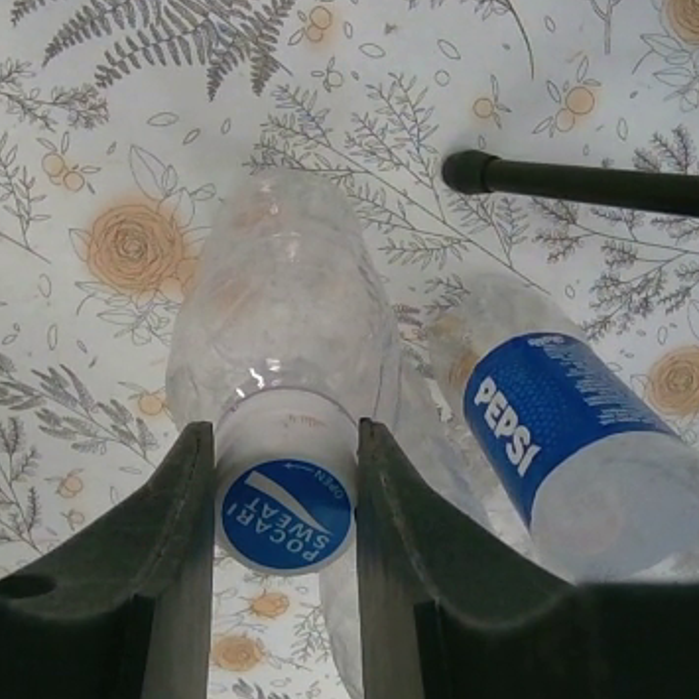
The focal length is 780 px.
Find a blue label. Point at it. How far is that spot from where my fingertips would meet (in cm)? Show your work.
Where the fingertips would meet: at (292, 437), depth: about 14.9 cm
Blue label: at (546, 398), depth: about 26.1 cm
Forward = object depth - fingertip depth = 26.1 - 14.9 = 11.2 cm
Right of the fingertips: about 8.5 cm
Down from the fingertips: about 0.2 cm
Straight-line distance = sqrt(forward^2 + right^2 + down^2) = sqrt(11.2^2 + 8.5^2 + 0.2^2) = 14.1 cm
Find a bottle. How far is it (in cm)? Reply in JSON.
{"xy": [621, 505], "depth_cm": 21.4}
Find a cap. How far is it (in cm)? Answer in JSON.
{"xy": [284, 442], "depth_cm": 13.2}
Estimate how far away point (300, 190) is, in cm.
33.1
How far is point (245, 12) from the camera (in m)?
0.306
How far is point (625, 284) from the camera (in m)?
0.368
